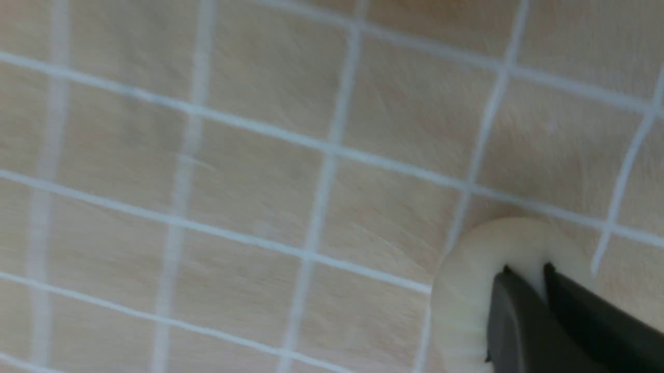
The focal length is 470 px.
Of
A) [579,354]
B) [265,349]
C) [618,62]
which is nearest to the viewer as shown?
[579,354]

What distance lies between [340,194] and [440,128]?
42mm

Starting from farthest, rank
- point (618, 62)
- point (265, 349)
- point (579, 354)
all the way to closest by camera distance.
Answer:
point (265, 349) > point (618, 62) > point (579, 354)

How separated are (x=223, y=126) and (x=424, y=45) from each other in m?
0.074

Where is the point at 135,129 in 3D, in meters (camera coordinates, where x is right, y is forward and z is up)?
(-0.074, 0.168, 0.023)

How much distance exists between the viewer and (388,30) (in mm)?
155

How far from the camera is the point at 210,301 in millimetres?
180

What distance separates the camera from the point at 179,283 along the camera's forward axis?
7.07 inches

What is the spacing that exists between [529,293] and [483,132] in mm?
76

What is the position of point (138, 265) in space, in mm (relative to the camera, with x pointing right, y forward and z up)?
(-77, 179, -27)

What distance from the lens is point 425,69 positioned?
157 millimetres

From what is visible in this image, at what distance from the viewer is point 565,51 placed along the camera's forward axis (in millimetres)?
153

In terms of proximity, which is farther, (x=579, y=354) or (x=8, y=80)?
(x=8, y=80)

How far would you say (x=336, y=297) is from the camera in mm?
177

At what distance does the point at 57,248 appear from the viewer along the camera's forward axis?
0.591 ft

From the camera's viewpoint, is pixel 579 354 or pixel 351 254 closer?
pixel 579 354

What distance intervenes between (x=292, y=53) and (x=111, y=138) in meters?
0.072

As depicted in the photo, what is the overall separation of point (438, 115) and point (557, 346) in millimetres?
93

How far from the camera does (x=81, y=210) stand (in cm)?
17.6

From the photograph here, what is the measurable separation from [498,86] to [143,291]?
14.9cm

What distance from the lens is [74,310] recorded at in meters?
0.185

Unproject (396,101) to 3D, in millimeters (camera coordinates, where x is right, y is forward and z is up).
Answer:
(18, 160, 32)

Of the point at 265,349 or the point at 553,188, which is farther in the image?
the point at 265,349
